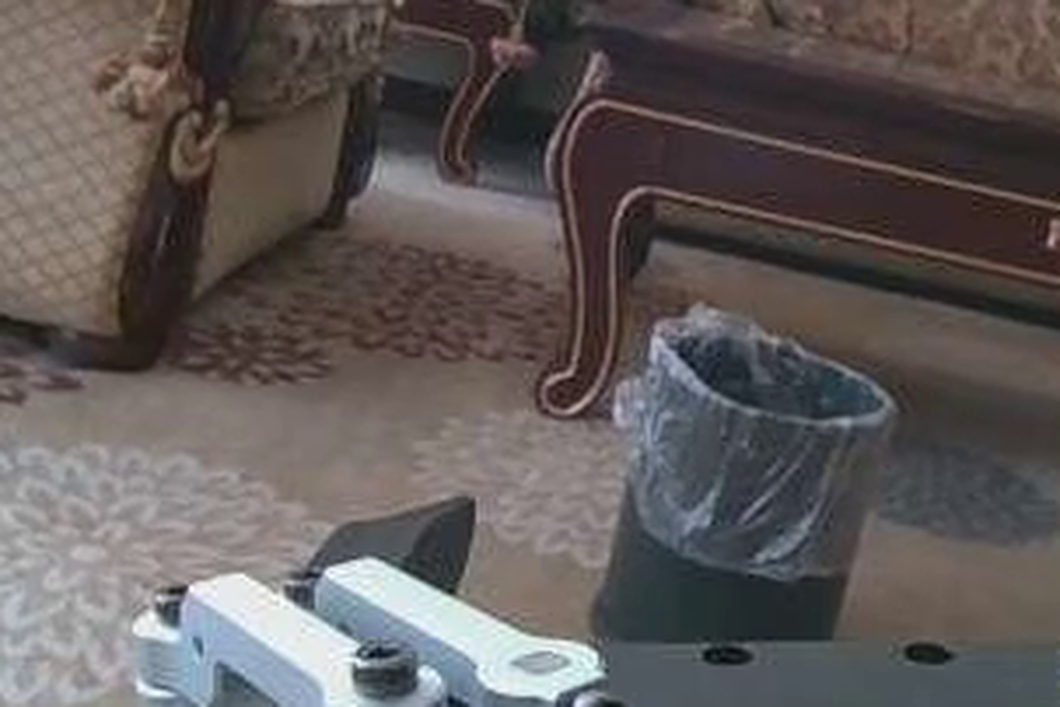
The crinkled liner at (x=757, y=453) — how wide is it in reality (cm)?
24.0 cm.
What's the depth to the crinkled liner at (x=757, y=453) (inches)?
44.4 in.
